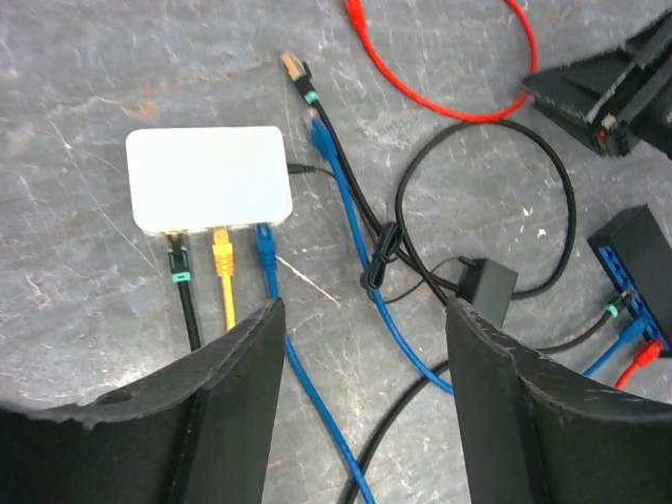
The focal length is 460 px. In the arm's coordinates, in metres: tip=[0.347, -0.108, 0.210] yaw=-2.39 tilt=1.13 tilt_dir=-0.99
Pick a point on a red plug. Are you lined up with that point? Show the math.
Red plug: at (651, 351)
Where the gripper would land if it went straight down: (280, 337)
Gap right in the picture ≈ 0.351 m
Gap up in the picture ≈ -0.011 m
Picture right, in the arm's axes = (cos(yaw), sin(yaw)) = (cos(-2.39), sin(-2.39)) = (-0.731, -0.683)
Picture up, in the arm's axes = (-sin(yaw), cos(yaw)) = (0.683, -0.731)
Move = gap right × picture right + gap up × picture up = 0.351 × (-0.731, -0.683) + (-0.011) × (0.683, -0.731) = (-0.264, -0.232) m
Target = tip + move = (0.347, -0.108) + (-0.264, -0.232) = (0.083, -0.340) m
Distance to move = √((-0.264)² + (-0.232)²) = 0.351 m
Lined up (within 0.02 m)? 0.351 ≥ 0.02, so no
